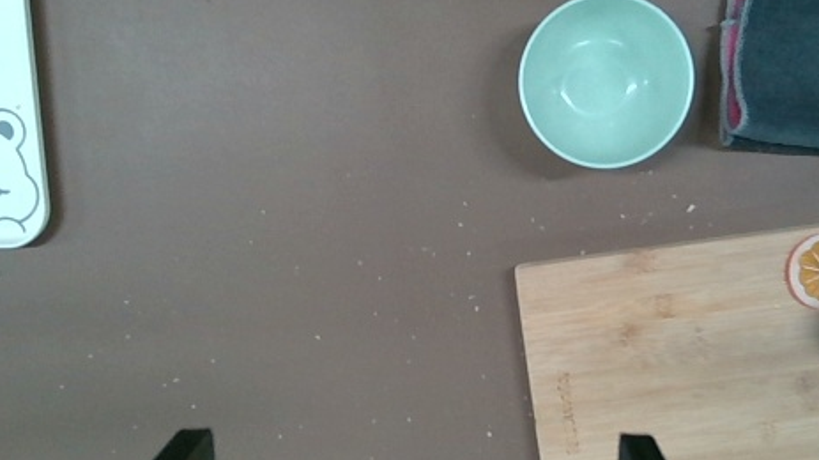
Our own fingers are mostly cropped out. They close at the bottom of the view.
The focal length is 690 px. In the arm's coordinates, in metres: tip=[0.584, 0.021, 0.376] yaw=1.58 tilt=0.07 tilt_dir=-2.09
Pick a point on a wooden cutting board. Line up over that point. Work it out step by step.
Wooden cutting board: at (678, 344)
Going straight down, the gripper lands at: (477, 237)
Gap right in the image ≈ 0.154 m
Gap up in the image ≈ -0.082 m
Image right, in the arm's axes = (cos(yaw), sin(yaw)) = (cos(1.58), sin(1.58)) = (-0.009, 1.000)
Image up, in the arm's axes = (-sin(yaw), cos(yaw)) = (-1.000, -0.009)
Move = gap right × image right + gap up × image up = 0.154 × (-0.009, 1.000) + (-0.082) × (-1.000, -0.009) = (0.081, 0.155) m
New position = tip + move = (0.584, 0.021) + (0.081, 0.155) = (0.665, 0.176) m
Distance to move = √(0.081² + 0.155²) = 0.175 m
Lined up before moving (within 0.02 m)? 0.175 ≥ 0.02, so no
